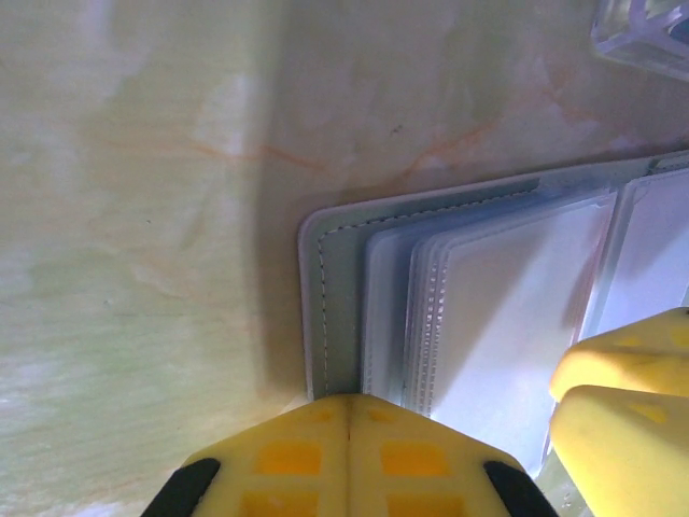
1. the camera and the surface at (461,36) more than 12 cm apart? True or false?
False.
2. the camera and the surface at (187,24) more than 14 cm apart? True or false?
False.
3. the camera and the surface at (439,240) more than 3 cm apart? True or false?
True.
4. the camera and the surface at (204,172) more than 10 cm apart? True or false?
False.
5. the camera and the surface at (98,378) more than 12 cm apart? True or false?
False.
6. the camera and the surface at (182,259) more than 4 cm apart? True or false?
True.
